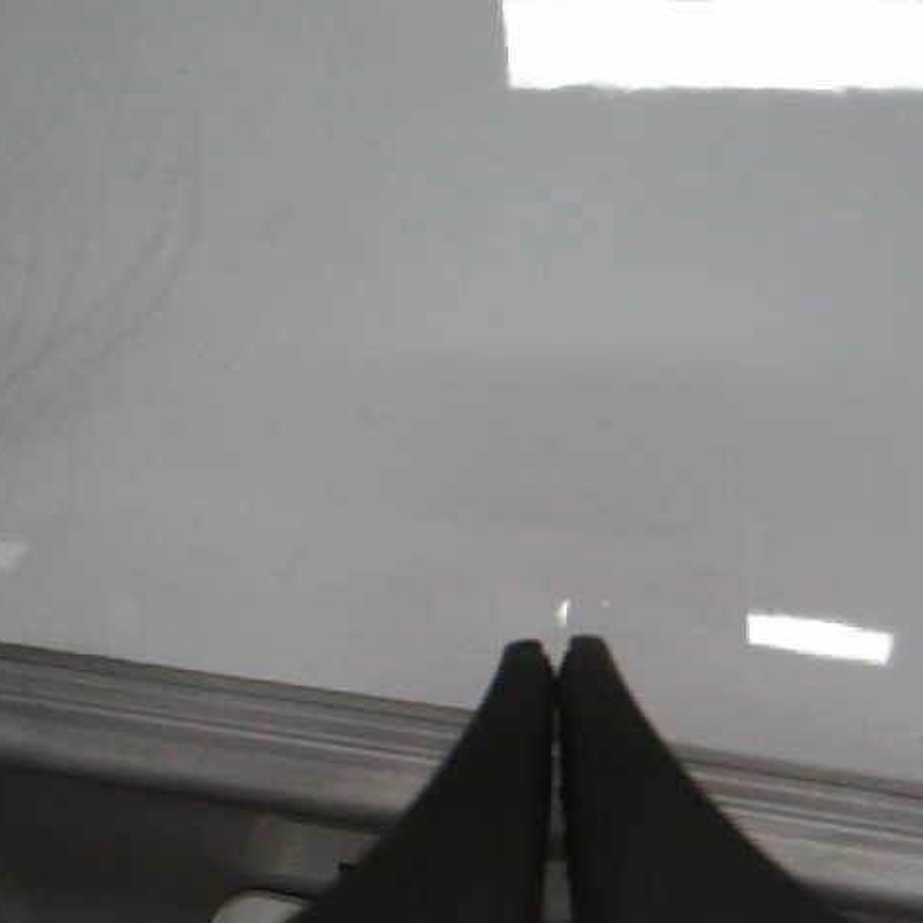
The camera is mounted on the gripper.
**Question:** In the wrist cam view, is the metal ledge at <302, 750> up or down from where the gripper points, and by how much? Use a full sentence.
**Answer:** Measured in the wrist cam image, the metal ledge at <302, 750>'s vertical distance from the end effector's aim line is 3.6 centimetres down.

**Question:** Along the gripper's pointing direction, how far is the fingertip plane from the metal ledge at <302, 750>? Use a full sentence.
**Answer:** Looking down the gripper's axis, the fingertips are behind the metal ledge at <302, 750> by 3.8 centimetres.

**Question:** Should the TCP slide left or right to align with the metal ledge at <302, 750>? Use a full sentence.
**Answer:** For alignment with the metal ledge at <302, 750>, the direction of travel is left.

